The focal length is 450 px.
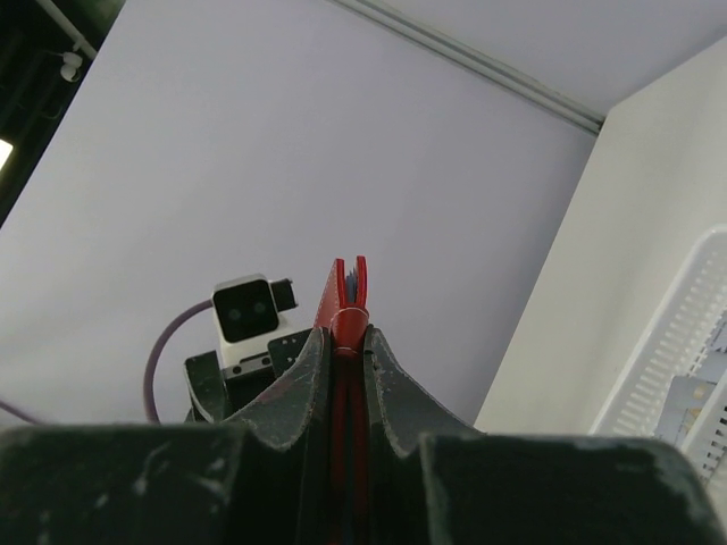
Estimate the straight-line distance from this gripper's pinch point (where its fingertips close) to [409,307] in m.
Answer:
0.724

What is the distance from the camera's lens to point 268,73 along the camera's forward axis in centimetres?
85.5

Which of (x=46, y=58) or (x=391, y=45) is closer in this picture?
(x=391, y=45)

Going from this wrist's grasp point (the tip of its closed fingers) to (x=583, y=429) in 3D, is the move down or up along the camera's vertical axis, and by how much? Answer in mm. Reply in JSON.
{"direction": "down", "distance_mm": 160}

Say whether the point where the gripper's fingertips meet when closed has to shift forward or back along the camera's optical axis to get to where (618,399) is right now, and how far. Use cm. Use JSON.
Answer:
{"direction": "forward", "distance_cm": 28.6}

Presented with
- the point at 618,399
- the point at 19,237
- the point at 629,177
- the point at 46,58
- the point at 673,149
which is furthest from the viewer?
the point at 46,58

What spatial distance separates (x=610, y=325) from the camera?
0.557 m

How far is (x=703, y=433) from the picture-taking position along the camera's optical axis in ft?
1.115

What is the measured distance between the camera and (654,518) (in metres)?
0.030

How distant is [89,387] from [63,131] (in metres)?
0.477

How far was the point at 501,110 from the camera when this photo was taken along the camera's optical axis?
895 mm

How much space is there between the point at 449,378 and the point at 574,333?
0.985ft

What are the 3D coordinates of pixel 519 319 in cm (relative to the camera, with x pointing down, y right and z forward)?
(8.6, 30.9, 87.9)

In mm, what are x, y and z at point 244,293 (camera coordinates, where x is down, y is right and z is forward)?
(12, -85, 319)

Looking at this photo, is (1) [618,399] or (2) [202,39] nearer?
(1) [618,399]

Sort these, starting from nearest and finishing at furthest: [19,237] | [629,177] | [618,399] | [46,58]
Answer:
[618,399] < [629,177] < [19,237] < [46,58]

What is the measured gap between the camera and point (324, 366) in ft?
0.349

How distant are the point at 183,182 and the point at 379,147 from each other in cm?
38.0

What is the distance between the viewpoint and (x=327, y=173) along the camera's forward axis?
859 mm

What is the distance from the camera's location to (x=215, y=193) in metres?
0.838

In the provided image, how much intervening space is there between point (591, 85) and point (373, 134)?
1.352 feet

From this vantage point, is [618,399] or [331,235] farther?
[331,235]

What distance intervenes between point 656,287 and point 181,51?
881 millimetres

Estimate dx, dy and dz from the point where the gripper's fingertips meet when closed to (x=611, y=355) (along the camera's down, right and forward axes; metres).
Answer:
(0.075, 0.301, 0.380)

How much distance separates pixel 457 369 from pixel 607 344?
1.178ft

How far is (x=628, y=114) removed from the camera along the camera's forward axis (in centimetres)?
76.0

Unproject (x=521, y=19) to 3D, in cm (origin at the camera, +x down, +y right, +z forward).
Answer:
(-42.9, 26.5, 73.6)
